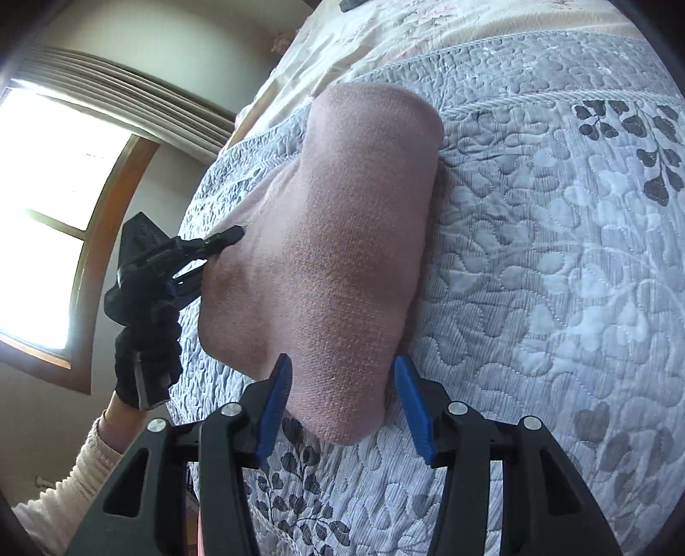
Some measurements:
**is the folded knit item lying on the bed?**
Yes, it's on the bed.

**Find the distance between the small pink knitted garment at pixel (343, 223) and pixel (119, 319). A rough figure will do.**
about 236 millimeters

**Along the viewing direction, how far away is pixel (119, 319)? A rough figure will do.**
about 190 millimeters

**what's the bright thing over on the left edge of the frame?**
It's a window with a wooden frame.

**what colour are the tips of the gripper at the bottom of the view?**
The gripper tips are blue.

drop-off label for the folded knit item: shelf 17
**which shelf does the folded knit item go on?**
It goes on shelf 17.

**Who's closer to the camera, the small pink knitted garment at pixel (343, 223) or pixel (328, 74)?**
the small pink knitted garment at pixel (343, 223)

